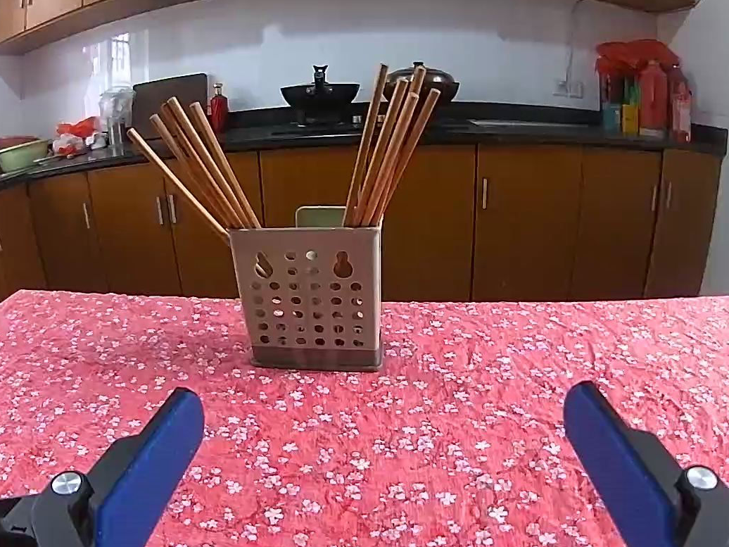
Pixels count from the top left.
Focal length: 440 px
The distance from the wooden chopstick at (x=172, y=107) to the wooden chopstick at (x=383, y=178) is 7in.
